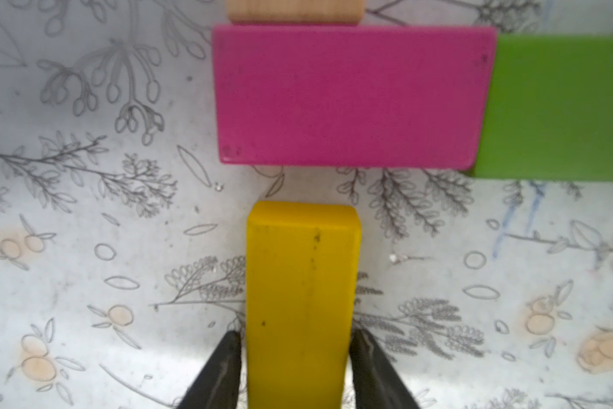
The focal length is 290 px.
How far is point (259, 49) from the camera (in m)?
0.063
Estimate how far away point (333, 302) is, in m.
0.080
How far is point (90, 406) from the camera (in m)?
0.112
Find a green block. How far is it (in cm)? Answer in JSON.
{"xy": [601, 107], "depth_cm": 6.3}
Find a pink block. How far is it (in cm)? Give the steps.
Pixel: (368, 96)
Opposite edges: (215, 95), (485, 98)
Size in pixels = √((485 − 215)² + (98 − 95)²) = 270 px
Real size ≈ 6.0 cm
Distance = focal length × real size / size in pixels = 290 × 6.0 / 270 = 6.4 cm
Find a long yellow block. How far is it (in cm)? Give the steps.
Pixel: (302, 239)
Opposite edges: (247, 320), (351, 321)
Size in pixels = √((351 − 247)² + (321 − 320)²) = 104 px
Real size ≈ 2.9 cm
Distance = focal length × real size / size in pixels = 290 × 2.9 / 104 = 8.1 cm
